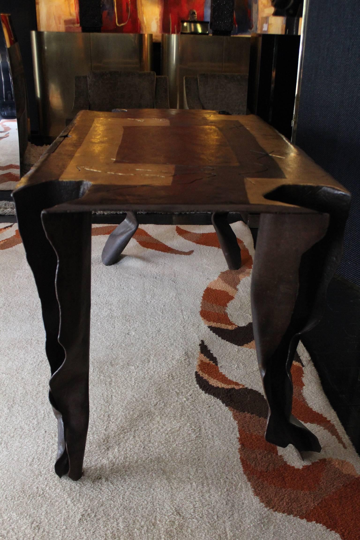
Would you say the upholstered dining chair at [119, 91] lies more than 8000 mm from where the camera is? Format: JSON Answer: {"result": false}
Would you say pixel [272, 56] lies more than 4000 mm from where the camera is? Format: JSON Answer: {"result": true}
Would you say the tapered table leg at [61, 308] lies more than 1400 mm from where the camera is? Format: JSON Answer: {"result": true}
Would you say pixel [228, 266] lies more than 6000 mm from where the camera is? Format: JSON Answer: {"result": false}
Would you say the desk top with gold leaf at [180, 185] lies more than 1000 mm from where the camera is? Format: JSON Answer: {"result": true}
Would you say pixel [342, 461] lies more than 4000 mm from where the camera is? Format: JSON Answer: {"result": false}
